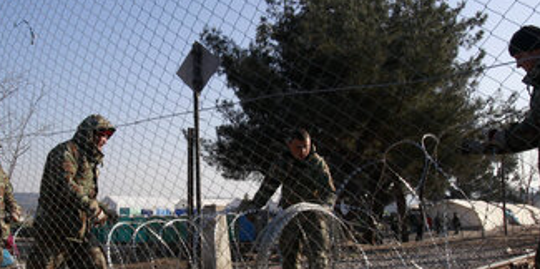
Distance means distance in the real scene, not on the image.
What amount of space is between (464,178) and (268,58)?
9.58m

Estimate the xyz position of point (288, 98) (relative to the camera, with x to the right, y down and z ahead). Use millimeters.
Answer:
(244, -514, 8428)

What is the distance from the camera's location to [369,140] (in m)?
11.8

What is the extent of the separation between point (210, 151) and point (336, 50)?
1.93 metres

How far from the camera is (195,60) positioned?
4.37m

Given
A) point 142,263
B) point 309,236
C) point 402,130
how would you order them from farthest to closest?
1. point 142,263
2. point 402,130
3. point 309,236

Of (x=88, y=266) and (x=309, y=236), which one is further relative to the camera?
(x=309, y=236)

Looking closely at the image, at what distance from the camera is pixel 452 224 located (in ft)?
95.5

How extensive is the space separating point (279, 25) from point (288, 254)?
7.01ft

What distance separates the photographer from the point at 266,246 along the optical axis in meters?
4.30

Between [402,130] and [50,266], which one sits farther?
[402,130]

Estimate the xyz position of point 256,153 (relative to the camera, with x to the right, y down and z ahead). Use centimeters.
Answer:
(-22, 30, 873)

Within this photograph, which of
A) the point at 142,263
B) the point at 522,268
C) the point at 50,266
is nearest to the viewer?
the point at 50,266

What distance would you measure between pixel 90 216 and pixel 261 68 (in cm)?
326

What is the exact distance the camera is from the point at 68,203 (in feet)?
13.2

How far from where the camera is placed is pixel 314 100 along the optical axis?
8070 mm

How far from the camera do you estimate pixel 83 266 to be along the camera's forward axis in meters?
4.06

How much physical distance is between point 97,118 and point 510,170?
2866cm

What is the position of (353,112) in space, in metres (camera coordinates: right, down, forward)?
(1.13, -0.30, 8.15)

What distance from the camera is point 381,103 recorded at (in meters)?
7.85

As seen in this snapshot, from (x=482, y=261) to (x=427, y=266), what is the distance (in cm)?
83

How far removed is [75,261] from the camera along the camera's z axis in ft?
13.4

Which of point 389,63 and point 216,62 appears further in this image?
point 389,63
